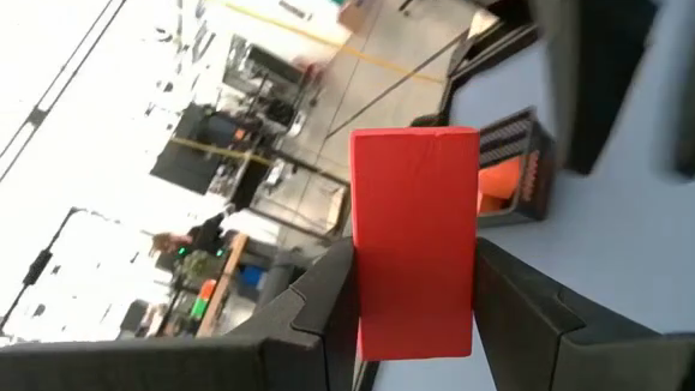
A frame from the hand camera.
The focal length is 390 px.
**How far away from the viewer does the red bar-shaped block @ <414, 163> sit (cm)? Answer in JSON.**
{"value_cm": 9.4}

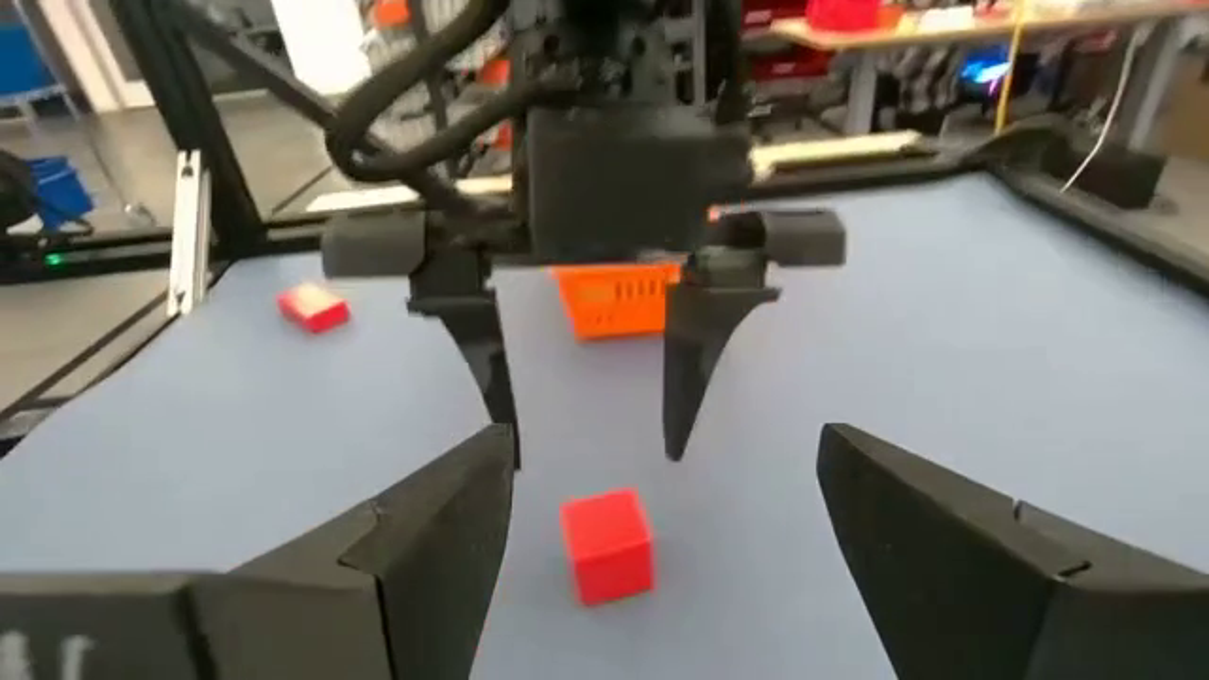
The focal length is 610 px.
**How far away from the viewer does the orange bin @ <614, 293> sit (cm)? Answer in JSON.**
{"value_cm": 38.2}

